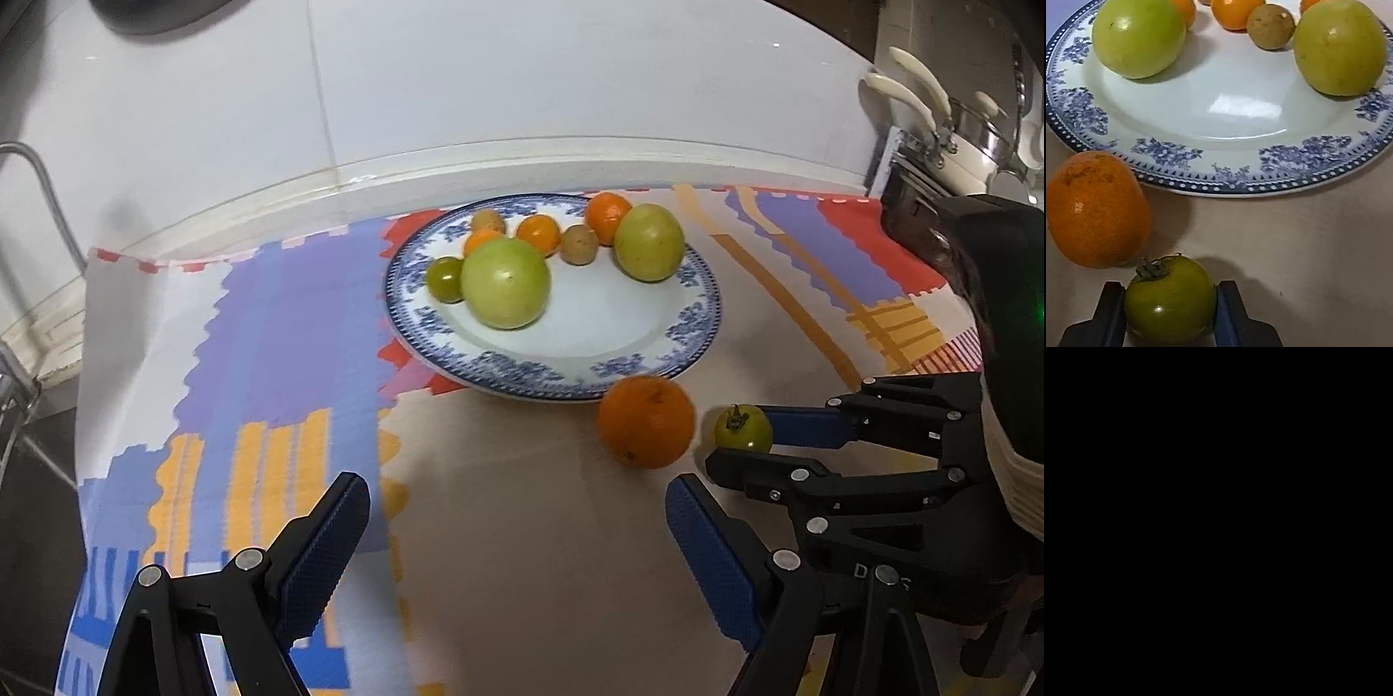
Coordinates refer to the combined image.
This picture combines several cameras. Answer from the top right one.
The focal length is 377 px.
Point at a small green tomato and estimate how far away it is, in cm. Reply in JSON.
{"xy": [1170, 308], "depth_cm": 10.0}
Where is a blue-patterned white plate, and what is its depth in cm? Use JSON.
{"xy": [1225, 132], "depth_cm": 17.3}
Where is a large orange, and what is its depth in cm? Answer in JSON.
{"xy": [1097, 208], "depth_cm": 11.5}
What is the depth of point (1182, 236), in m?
0.147
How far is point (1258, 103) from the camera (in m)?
0.183
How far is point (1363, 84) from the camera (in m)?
0.160
